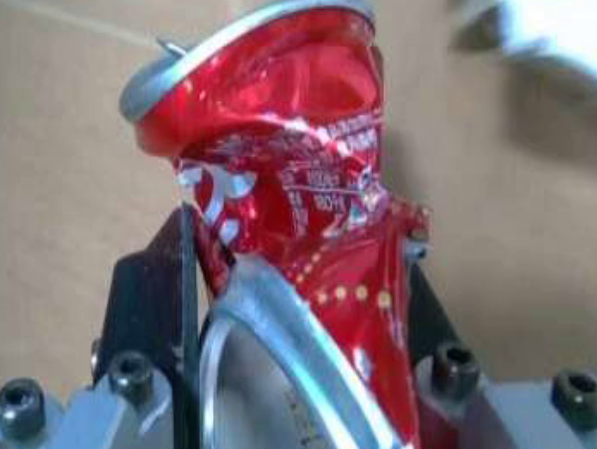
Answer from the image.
What distance separates the spot at x=575, y=200 from the camera? Reply in plain English.
=> Maybe 16.8 centimeters.
How far does the spot at x=344, y=59 lie from the point of view of this shot? Reply in plain English.
=> Estimated at 11.4 centimeters.
Relative to the spot at x=513, y=88, how far back does the spot at x=50, y=16 sit? Reply in plain English.
=> That's about 6.1 centimeters.
Range to the spot at x=310, y=112? Reply in plain English.
=> Depth: 11.0 centimeters.
The spot at x=155, y=305 or the spot at x=558, y=269, which one's closer? Reply in plain English.
=> It's the spot at x=155, y=305.
